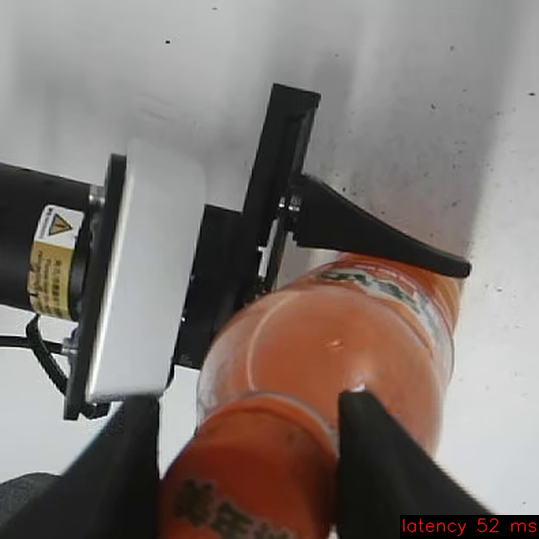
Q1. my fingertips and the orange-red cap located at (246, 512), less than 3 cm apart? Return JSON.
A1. {"result": true}

